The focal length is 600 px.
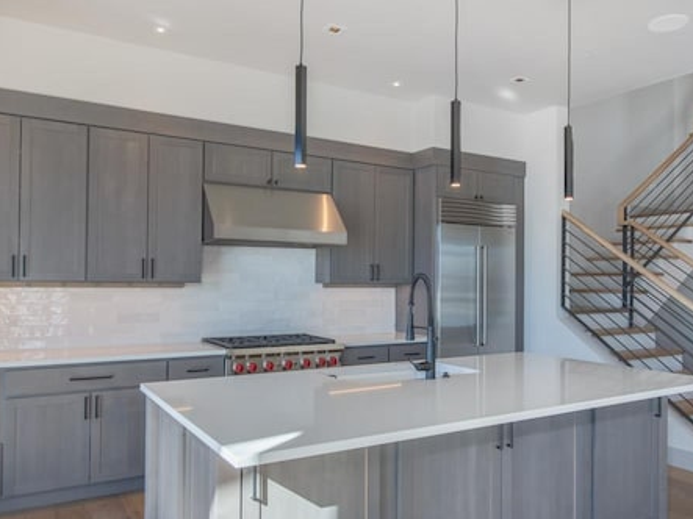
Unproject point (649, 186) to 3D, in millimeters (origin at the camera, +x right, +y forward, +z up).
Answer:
(3676, 7076, 882)

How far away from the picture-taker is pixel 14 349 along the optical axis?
14.1ft

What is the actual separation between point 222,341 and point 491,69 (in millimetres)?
2975

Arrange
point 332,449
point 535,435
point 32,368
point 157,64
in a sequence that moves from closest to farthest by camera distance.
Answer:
point 332,449 < point 535,435 < point 32,368 < point 157,64

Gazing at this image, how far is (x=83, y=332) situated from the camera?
14.8ft

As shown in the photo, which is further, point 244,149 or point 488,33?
point 244,149

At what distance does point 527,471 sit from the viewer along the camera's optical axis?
2.56m

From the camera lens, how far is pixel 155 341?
186 inches

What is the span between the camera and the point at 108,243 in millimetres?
4342

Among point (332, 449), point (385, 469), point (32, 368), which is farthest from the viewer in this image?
point (32, 368)

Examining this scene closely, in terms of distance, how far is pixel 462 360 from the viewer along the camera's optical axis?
349 cm

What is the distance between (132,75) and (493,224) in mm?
3256

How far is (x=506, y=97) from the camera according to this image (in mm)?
5491

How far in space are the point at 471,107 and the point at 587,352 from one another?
99.5 inches

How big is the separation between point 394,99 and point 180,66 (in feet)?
6.36

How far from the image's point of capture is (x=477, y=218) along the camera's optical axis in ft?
18.1

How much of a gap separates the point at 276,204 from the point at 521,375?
2.54 meters

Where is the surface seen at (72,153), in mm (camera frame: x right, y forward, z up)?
(-1825, 4255, 703)

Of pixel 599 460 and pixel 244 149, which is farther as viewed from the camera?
pixel 244 149

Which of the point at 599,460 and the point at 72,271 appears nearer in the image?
the point at 599,460

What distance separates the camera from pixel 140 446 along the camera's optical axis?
4.05 meters

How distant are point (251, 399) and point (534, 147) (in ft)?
14.8

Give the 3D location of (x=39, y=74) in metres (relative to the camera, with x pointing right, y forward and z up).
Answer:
(-2.04, 4.29, 1.24)
